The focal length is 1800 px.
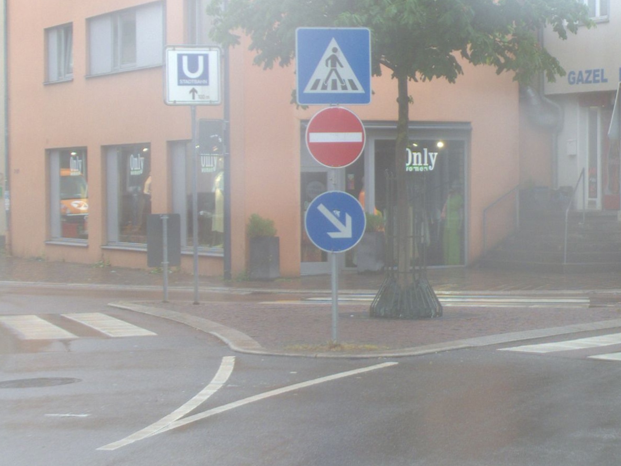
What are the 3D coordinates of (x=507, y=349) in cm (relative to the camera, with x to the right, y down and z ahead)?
(197, 116, 1806)

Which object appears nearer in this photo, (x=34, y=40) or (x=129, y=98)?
(x=129, y=98)

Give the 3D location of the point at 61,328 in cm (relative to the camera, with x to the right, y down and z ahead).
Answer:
(-292, 111, 2117)

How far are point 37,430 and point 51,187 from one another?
32430mm

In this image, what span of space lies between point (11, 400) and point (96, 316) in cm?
915

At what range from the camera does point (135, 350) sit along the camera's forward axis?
704 inches

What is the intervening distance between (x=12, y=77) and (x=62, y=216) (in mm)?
7974

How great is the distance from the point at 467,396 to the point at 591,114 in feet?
74.8

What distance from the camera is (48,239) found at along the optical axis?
44.8m

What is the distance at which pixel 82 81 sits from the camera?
4217 cm

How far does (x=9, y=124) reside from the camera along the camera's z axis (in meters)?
50.3

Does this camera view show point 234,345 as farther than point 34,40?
No

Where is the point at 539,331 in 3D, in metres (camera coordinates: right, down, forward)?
(2.52, 1.08, 19.88)

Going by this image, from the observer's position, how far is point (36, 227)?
150ft

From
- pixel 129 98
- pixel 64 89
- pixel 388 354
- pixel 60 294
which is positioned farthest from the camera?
pixel 64 89

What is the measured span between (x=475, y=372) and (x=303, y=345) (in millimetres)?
2232

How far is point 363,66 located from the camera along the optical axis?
57.0 feet

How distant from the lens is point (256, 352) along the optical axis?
17.4 meters

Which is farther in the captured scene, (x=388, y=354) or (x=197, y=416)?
(x=388, y=354)

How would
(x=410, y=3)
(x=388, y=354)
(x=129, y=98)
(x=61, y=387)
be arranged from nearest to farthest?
1. (x=61, y=387)
2. (x=388, y=354)
3. (x=410, y=3)
4. (x=129, y=98)

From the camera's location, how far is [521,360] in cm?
1716

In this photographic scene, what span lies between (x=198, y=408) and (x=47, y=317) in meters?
10.5

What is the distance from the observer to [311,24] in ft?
69.6
